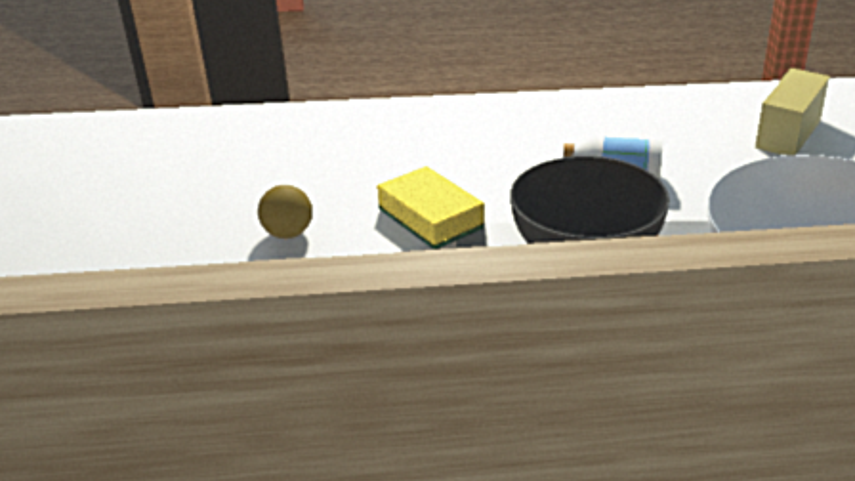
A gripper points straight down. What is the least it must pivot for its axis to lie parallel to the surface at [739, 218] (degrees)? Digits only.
36
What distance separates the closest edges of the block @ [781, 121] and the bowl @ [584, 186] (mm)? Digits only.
244
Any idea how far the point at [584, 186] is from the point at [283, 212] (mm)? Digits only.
310
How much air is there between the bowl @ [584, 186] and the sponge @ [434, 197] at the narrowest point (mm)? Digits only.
44
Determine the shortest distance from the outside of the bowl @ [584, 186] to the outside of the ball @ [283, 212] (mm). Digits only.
208
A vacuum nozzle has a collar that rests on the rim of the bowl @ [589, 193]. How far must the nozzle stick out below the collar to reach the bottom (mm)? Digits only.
67
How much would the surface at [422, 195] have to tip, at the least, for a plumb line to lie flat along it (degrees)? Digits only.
90
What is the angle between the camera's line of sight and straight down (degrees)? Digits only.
56
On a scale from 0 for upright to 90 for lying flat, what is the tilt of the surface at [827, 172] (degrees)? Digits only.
15
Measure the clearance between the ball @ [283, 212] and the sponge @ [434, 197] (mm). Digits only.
72
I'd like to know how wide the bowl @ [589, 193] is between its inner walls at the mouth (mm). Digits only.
150
